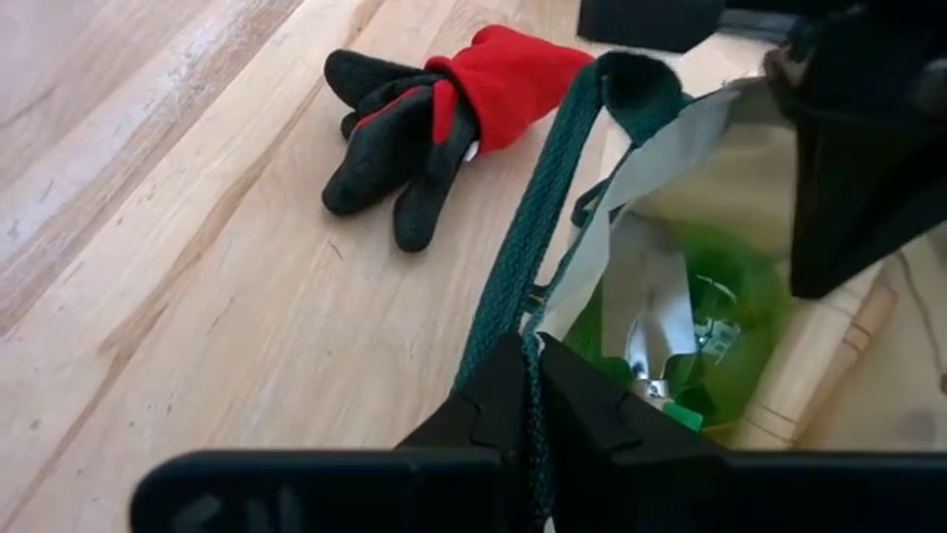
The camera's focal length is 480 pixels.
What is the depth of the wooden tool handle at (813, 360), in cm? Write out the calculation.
Actual span: about 2.3 cm
Endpoints: (783, 338), (837, 378)
Apparent span = sqrt((837 - 783)^2 + (378 - 338)^2) = 67 px
Distance from the camera = focal length * actual span / apparent span = 480 * 2.3 / 67 = 16.5 cm
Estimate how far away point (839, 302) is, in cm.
16.8
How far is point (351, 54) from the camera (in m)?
0.265
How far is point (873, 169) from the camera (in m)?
0.131
